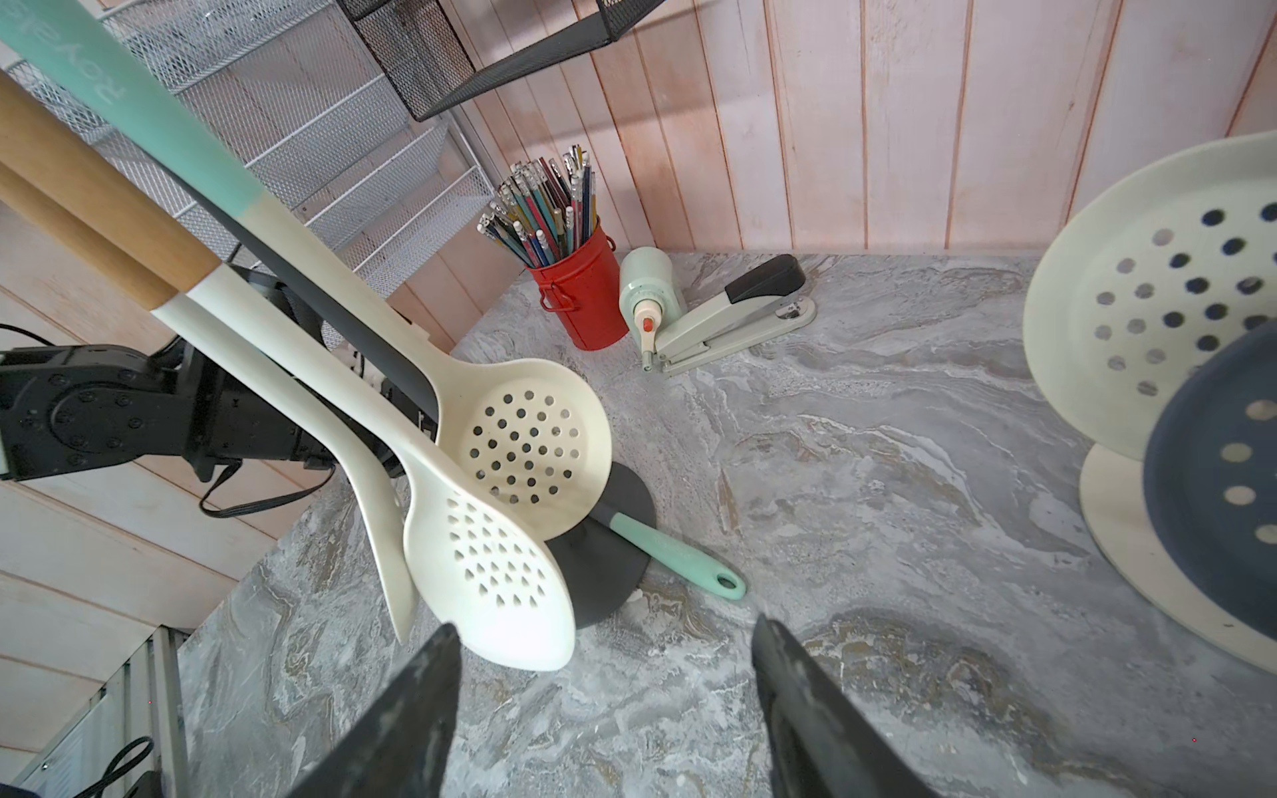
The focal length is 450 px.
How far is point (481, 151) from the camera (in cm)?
69.4
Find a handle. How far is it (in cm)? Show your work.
Pixel: (671, 552)
Edge pixels: (610, 520), (745, 593)
Size in pixels = sqrt((745 - 610)^2 + (593 - 520)^2) = 153 px
True size ≈ 11.2 cm
Distance from the camera = focal length * true size / size in pixels = 450 * 11.2 / 153 = 32.9 cm
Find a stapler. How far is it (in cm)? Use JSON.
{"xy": [680, 336], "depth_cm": 42.9}
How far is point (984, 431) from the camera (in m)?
0.295
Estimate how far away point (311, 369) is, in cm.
18.6
